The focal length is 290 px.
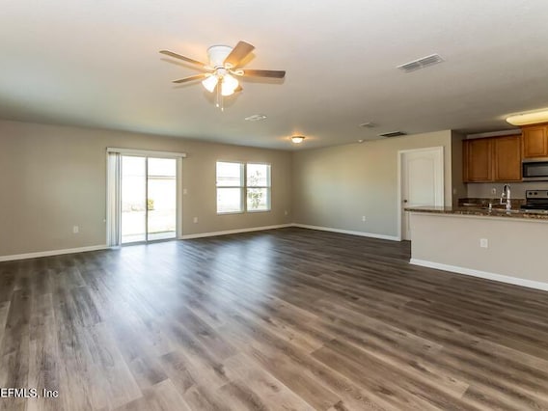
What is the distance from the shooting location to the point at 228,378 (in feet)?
6.35

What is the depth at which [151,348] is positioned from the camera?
227 centimetres

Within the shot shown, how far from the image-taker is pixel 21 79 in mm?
3128

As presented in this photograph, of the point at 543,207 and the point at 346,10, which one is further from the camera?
the point at 543,207

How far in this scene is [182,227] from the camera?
23.4ft

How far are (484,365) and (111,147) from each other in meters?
6.64

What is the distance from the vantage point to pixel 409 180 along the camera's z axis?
6977 millimetres

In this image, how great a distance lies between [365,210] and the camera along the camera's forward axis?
25.4 ft

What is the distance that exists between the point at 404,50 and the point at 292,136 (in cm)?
405

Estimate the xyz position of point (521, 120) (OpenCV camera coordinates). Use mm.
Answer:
(4135, -1431, 5121)

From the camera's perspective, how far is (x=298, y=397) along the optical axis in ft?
5.83

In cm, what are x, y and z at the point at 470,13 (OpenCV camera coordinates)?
(136, -134, 211)

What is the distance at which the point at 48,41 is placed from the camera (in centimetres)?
234

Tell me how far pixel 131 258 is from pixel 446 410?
4960mm

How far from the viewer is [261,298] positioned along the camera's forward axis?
3.35 metres

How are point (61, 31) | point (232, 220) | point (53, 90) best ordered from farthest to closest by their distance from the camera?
point (232, 220) > point (53, 90) > point (61, 31)

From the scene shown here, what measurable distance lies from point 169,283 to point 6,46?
2926 millimetres

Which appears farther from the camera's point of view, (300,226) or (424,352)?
(300,226)

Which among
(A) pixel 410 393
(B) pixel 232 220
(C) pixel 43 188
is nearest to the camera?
(A) pixel 410 393

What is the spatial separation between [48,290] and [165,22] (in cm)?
340

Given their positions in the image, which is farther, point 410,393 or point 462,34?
point 462,34

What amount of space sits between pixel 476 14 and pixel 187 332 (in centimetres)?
331

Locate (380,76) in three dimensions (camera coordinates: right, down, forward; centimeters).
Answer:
(115, -139, 324)
